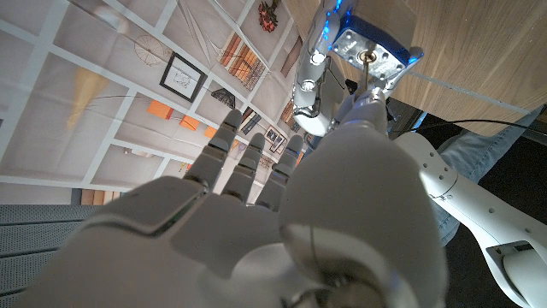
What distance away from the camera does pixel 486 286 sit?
1326mm

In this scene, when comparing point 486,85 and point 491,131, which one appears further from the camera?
point 491,131

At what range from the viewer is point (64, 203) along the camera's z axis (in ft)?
1.780

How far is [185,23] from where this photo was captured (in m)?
0.511

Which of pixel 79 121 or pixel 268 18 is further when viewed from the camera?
pixel 268 18

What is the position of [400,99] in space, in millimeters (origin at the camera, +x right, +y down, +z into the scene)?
(506, -230, 778)

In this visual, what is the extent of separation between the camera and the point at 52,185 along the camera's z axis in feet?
1.658

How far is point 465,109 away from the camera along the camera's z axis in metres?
0.588

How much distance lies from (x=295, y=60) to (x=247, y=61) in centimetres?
25.3

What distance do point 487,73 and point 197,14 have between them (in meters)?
0.726

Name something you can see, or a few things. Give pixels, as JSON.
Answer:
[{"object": "key", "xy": [367, 71]}]

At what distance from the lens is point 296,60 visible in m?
0.841

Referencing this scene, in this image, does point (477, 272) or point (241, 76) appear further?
point (477, 272)

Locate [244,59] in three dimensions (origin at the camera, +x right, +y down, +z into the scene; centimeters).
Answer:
(-11.3, -33.1, 67.6)

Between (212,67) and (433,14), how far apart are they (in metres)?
0.577

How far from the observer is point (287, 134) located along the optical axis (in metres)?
1.064

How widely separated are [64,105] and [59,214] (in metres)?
1.151

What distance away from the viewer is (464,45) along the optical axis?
0.412 m
